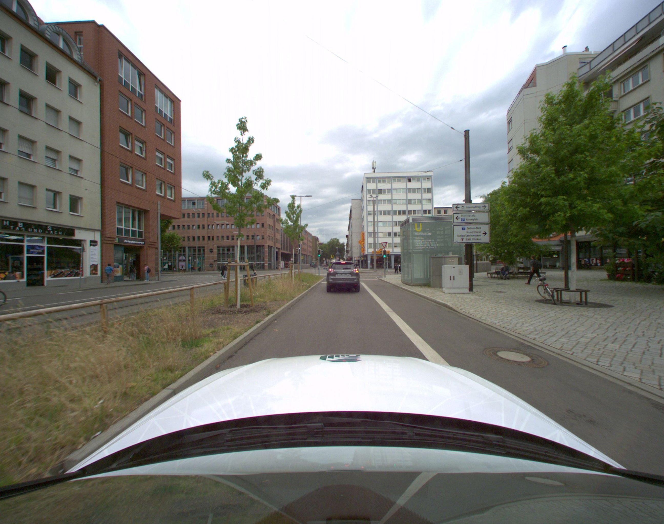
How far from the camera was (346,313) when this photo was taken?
303 inches

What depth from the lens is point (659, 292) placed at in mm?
10201

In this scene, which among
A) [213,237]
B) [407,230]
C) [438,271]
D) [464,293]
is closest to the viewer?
[464,293]

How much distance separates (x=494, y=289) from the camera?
1389 centimetres

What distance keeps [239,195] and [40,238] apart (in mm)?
20371

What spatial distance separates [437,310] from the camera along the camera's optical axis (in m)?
8.05

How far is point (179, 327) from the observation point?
5060 mm

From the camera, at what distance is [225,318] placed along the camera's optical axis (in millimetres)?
6629

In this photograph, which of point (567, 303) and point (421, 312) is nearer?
point (421, 312)

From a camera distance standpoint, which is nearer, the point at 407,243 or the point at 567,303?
the point at 567,303

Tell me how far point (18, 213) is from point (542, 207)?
2789 centimetres

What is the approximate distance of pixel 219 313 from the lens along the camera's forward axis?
713 centimetres

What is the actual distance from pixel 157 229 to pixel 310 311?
26164 mm

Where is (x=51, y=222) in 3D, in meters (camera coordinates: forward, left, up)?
(17.42, 20.00, 2.66)

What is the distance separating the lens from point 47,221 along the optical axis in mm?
17200

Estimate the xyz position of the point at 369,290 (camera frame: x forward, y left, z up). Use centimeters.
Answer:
(1447, -189, -173)

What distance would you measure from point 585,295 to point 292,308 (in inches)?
471

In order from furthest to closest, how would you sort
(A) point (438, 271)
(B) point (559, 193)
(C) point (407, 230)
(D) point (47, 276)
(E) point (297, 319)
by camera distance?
(D) point (47, 276) → (C) point (407, 230) → (A) point (438, 271) → (B) point (559, 193) → (E) point (297, 319)

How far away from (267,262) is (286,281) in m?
56.8

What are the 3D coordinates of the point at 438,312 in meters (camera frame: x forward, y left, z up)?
(7.72, -3.18, -1.59)

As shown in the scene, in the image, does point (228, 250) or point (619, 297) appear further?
point (228, 250)

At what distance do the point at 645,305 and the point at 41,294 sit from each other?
92.9 feet

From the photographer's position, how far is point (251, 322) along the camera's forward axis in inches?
241
